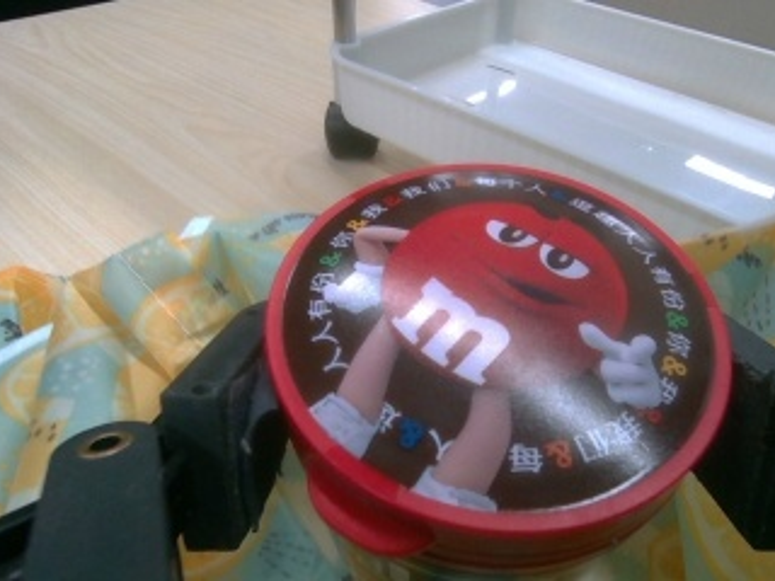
**Question:** Verify: width of the red-rimmed lid at (500,344) > 0.04 metres?
**Answer:** Yes.

